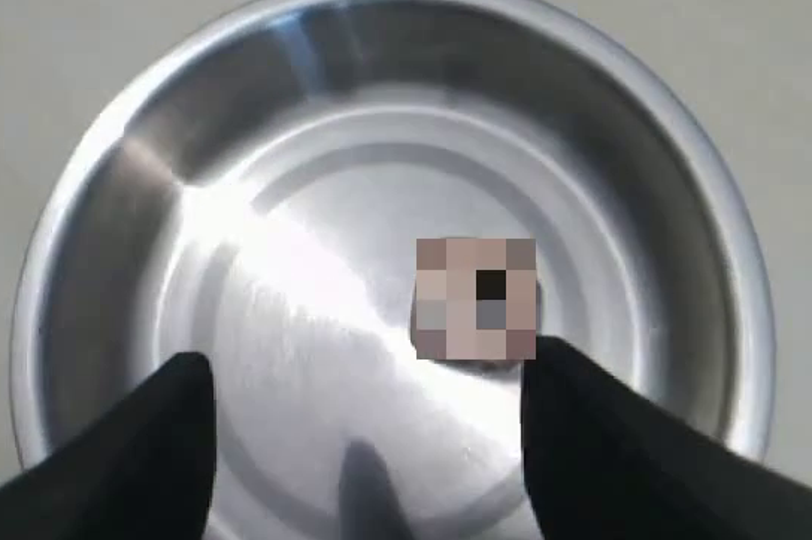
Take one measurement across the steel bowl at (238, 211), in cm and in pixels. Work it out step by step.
True size ≈ 17.6 cm
Edges: (18, 293), (767, 293)
Apparent size = 767 - 18 = 749 px
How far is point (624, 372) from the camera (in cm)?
19.8
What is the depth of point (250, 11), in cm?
20.5
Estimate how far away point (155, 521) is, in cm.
9.0
